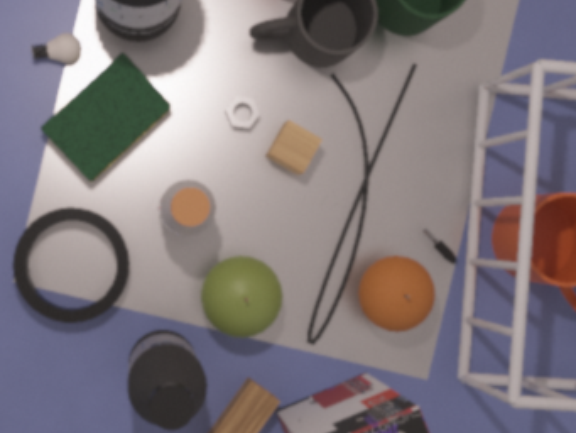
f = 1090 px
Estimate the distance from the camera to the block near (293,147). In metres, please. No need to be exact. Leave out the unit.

0.93

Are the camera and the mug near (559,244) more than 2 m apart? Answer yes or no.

No

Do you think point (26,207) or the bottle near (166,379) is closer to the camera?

bottle near (166,379)

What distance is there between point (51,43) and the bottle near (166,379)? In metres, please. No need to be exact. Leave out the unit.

0.33

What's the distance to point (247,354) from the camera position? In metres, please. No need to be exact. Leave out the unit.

0.96

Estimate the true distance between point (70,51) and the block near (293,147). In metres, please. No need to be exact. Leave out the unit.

0.21

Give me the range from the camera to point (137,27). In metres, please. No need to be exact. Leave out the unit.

0.88

